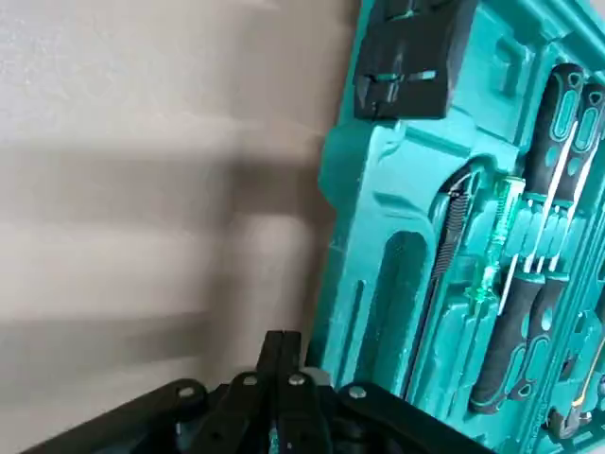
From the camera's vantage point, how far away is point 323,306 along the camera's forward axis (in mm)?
136

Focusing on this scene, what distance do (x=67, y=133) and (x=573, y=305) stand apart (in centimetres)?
36.5

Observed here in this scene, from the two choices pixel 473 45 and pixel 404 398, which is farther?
pixel 404 398

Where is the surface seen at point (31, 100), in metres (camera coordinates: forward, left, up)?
(0.122, 0.092, 0.044)

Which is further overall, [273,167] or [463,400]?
[463,400]

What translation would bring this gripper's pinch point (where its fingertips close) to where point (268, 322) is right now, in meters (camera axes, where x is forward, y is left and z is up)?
(0.035, 0.010, 0.004)

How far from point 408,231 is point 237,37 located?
0.106m

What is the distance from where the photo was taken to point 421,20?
11.5 centimetres

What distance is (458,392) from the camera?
0.235m

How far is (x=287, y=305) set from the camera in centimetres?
19.5

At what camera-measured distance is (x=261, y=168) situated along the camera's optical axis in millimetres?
169

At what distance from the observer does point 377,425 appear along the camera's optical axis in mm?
92

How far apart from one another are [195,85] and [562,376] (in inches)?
15.25

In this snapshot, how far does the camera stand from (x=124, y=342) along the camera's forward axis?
0.157 metres

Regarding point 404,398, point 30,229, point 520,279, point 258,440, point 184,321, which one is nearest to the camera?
point 258,440

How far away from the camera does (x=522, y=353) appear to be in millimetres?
259

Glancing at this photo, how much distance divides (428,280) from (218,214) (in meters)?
0.101

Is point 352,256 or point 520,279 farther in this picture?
point 520,279

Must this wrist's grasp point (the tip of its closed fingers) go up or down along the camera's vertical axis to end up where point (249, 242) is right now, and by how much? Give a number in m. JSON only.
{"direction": "up", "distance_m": 0.046}

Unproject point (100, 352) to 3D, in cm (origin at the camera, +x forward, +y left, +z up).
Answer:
(15.3, 8.6, -5.1)

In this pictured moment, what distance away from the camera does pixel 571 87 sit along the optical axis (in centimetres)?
21.1

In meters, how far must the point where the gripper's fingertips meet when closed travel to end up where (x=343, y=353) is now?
0.029

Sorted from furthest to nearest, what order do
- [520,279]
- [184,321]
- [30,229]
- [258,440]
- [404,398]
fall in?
[520,279]
[404,398]
[184,321]
[30,229]
[258,440]

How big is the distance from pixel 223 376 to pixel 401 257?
10.7 cm

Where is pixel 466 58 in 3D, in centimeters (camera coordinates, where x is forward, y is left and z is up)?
(17.7, -7.9, 8.5)

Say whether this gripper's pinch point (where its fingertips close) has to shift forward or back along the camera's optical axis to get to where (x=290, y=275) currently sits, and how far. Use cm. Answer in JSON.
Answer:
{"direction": "forward", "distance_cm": 3.5}
